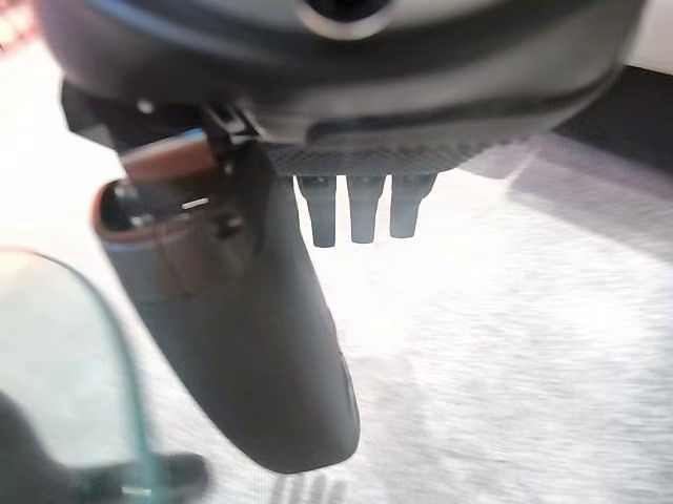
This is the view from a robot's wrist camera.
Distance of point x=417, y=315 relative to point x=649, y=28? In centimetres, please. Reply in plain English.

distance from point x=649, y=28 to point x=417, y=315 is roughly 43.4 centimeters

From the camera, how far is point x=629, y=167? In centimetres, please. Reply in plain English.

Point x=629, y=167 has a depth from the camera of 52.0 centimeters.

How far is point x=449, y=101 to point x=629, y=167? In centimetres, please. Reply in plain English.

distance from point x=449, y=101 to point x=629, y=167 is roughly 67.9 centimeters

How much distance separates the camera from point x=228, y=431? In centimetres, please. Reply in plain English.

From where the picture was taken, point x=228, y=431 is about 7.4 centimeters away.

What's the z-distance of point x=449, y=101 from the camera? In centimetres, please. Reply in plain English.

From where the picture was taken, point x=449, y=101 is about 4.8 centimeters away.

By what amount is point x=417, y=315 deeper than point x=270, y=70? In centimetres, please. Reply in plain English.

The depth of point x=417, y=315 exceeds that of point x=270, y=70 by 42.6 centimeters.

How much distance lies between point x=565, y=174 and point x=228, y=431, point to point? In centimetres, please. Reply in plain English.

Point x=228, y=431 lies at a distance from point x=565, y=174 of about 65.8 centimeters.

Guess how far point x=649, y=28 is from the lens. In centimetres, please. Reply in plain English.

The camera depth at point x=649, y=28 is 34.4 centimeters.

